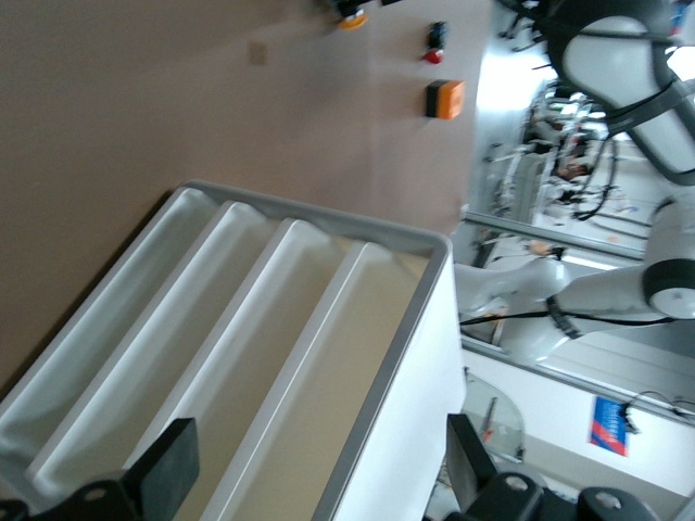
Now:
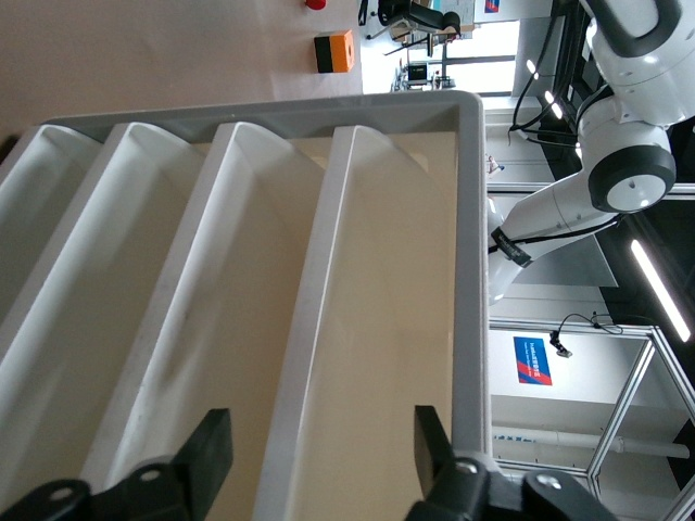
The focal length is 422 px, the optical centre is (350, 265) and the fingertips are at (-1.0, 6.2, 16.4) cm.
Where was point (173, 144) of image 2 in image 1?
[258, 217]
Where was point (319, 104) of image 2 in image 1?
[350, 220]
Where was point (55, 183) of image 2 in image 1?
[185, 225]
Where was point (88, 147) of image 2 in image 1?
[209, 204]
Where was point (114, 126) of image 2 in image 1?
[225, 201]
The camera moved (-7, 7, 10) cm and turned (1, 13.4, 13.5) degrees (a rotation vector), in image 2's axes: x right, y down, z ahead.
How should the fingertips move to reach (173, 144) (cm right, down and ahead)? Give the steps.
Match in image 1: (258, 217)
Lens distortion: small
With the camera's turn undone = (258, 217) rotated by (-1, -13.4, -13.5) degrees = (139, 258)
Parallax in y = 258 - 144 = 114 px
Pixels from centre = 258 - 265 = -7 px
Depth = (focal length * move down - pixels from centre * move ahead) / parallax = (422 * 7 - (-7) * 10) / 114 = (2954 - (-70)) / 114 = 3024 / 114 = 26.5 cm
Right of the camera = (x - centre x) * depth / focal length = (173 - 350) * 26.5 / 422 = -11.1 cm
Down from the camera = (y - centre y) * depth / focal length = (144 - 265) * 26.5 / 422 = -7.6 cm
Offset = (right, down, depth) - fingertips = (-11.1, -7.6, 26.5) - (-1.0, 6.2, 16.4) = (-10.1, -13.8, 10.1) cm
If I closed now, would that point be between the fingertips? no
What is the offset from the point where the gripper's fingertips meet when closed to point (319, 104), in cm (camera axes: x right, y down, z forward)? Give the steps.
Match in image 1: (350, 220)
Lens distortion: small
With the camera's turn undone = (350, 220) rotated by (-1, -13.4, -13.5) degrees = (240, 239)
Parallax in y = 239 - 104 = 135 px
Pixels from centre = 239 - 265 = -26 px
Depth = (focal length * move down - pixels from centre * move ahead) / parallax = (422 * 7 - (-26) * 10) / 135 = (2954 - (-260)) / 135 = 3214 / 135 = 23.8 cm
Right of the camera = (x - centre x) * depth / focal length = (319 - 350) * 23.8 / 422 = -1.7 cm
Down from the camera = (y - centre y) * depth / focal length = (104 - 265) * 23.8 / 422 = -9.1 cm
Offset = (right, down, depth) - fingertips = (-1.7, -9.1, 23.8) - (-1.0, 6.2, 16.4) = (-0.7, -15.3, 7.4) cm
If I closed now, would that point be between the fingertips? no
